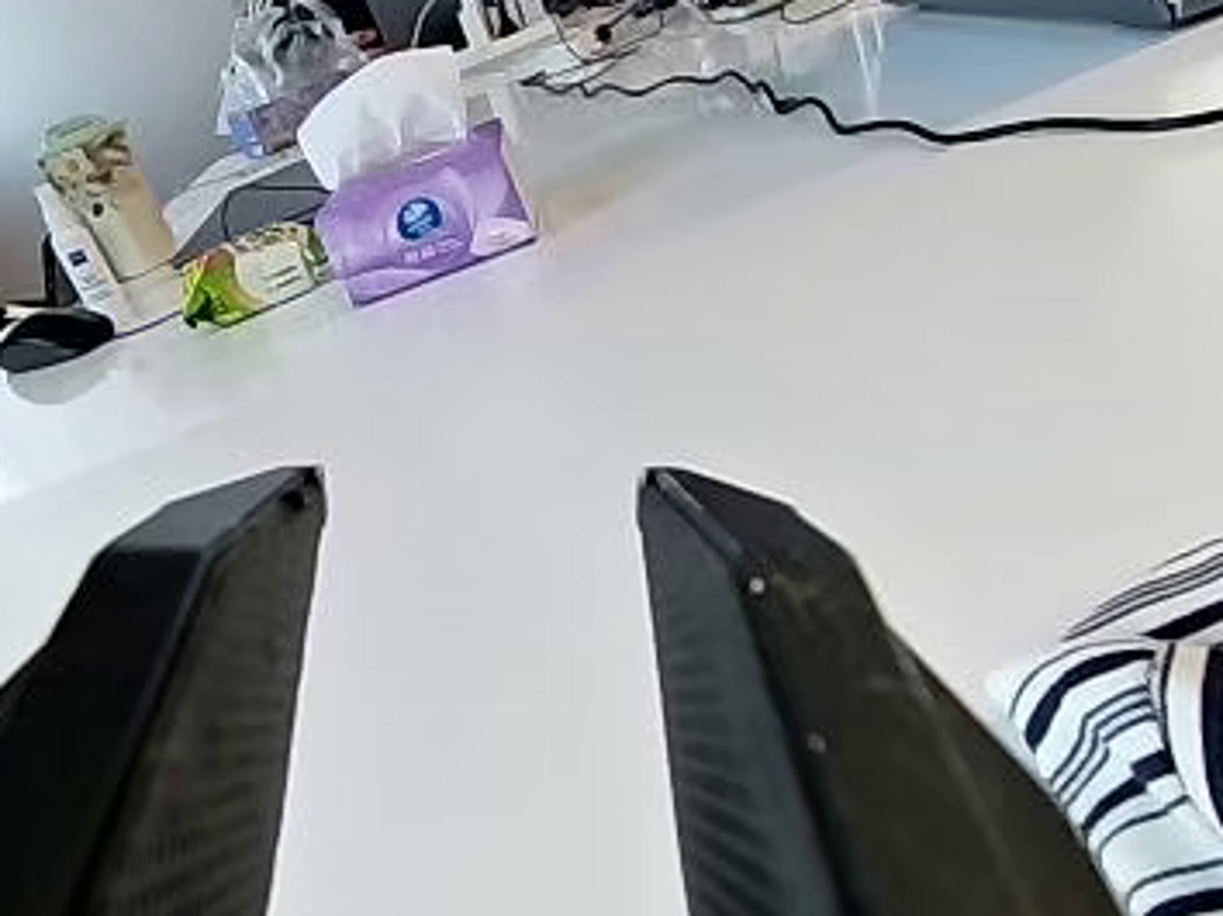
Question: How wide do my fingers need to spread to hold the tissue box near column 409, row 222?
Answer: 6.6 centimetres

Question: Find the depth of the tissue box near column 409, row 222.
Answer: 60.0 centimetres

